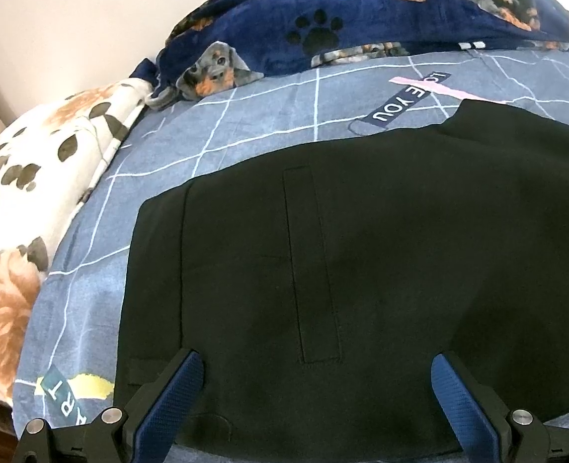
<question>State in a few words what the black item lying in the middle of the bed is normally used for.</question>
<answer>wearing as clothing</answer>
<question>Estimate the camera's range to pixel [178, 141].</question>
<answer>13.9 in</answer>
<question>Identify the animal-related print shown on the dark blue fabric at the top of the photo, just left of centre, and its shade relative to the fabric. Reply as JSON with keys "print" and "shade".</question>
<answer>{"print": "paw print", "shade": "darker"}</answer>
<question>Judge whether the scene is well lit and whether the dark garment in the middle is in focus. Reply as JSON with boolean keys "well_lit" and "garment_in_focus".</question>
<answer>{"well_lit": true, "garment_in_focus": true}</answer>
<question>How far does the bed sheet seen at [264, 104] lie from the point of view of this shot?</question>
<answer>13.7 in</answer>
